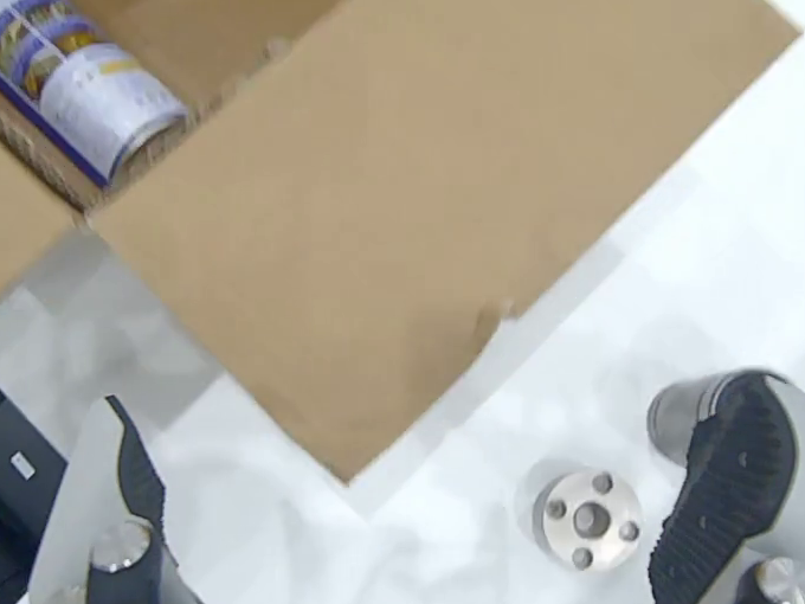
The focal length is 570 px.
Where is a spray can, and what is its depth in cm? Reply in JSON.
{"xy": [83, 91], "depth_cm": 27.6}
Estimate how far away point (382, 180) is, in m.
0.18
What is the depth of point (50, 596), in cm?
8.2
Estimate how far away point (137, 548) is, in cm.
8.3
